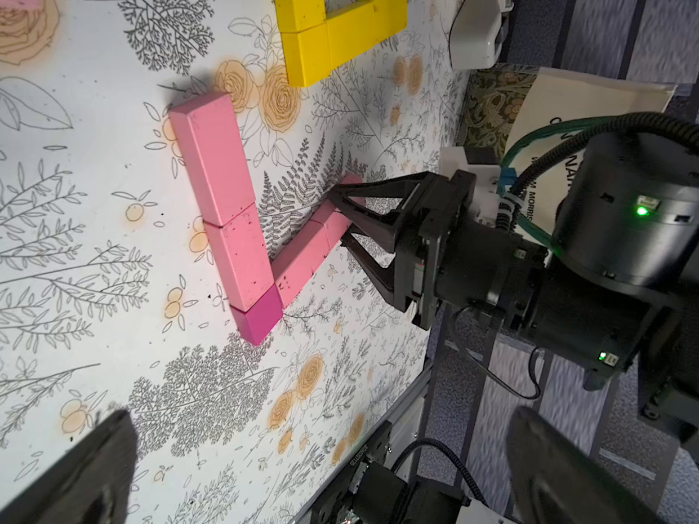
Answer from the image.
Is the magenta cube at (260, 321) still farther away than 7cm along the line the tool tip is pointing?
yes
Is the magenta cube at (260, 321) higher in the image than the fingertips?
Yes.
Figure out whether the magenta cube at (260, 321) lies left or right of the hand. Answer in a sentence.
To line up with the magenta cube at (260, 321), the gripper must shift left.
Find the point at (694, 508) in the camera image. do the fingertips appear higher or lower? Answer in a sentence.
The fingertips are higher in the camera image.
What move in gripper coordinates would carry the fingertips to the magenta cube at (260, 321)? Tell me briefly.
Shift 3.6cm to the left, 8.6cm down and 12.9cm forward.
